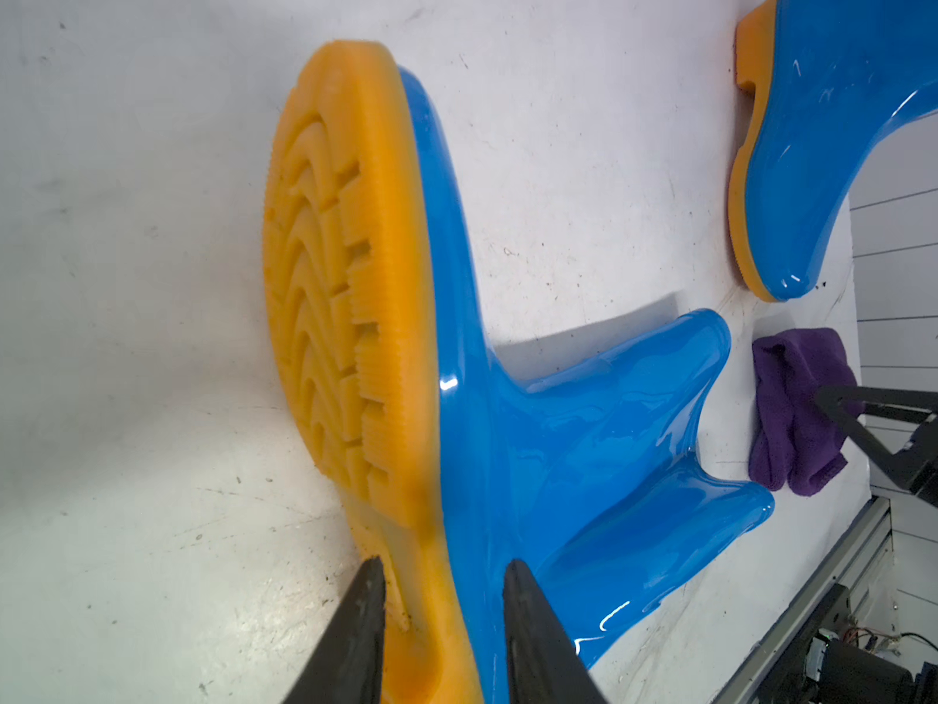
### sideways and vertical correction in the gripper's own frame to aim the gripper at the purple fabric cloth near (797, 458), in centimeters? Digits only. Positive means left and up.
-30.7, -13.4

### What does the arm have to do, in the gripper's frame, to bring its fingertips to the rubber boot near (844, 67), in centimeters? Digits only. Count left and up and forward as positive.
-29.3, 13.1, 27.0

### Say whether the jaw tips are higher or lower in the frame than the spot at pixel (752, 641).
higher

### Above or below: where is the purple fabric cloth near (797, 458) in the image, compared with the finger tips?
above

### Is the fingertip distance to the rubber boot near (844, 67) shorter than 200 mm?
no

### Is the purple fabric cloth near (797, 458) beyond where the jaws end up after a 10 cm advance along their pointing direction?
yes

